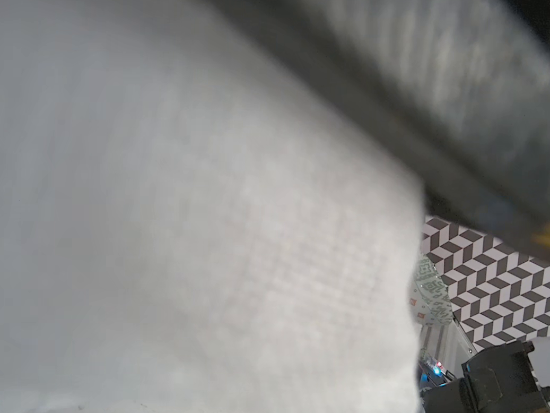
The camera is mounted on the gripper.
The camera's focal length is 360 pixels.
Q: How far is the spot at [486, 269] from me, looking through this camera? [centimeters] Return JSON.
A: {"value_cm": 59.8}
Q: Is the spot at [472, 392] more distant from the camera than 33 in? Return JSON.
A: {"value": false}
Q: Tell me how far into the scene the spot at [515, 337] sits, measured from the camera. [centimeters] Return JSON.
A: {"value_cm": 58.7}
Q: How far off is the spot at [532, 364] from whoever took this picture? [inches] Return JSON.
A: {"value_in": 12.5}
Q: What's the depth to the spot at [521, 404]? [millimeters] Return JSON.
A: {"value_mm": 302}
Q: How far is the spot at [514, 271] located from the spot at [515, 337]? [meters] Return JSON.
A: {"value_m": 0.123}
